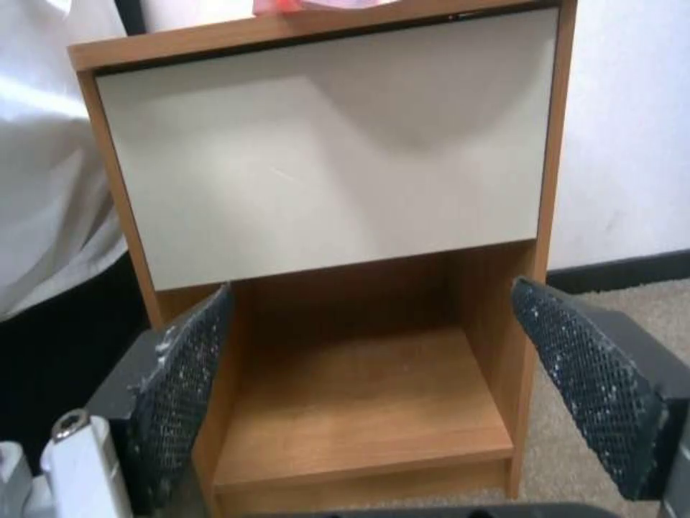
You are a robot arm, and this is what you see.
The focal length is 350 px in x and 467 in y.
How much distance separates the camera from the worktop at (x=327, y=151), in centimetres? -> 30.3 centimetres
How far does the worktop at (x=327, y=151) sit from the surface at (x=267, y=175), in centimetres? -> 5.6 centimetres
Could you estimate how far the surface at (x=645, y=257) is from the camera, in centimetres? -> 70.4 centimetres
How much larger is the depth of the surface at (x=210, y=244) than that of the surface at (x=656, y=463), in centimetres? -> 25.6 centimetres
